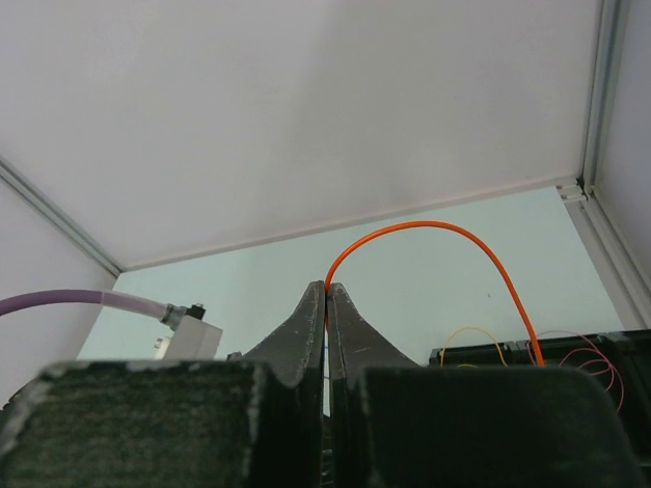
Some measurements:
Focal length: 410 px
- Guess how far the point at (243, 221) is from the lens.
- 0.981 meters
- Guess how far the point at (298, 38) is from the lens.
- 0.649 meters
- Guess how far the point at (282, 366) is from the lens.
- 0.075 meters
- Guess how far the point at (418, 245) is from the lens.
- 0.821 meters
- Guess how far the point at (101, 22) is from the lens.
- 0.653 meters
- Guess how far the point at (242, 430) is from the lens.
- 0.031 meters
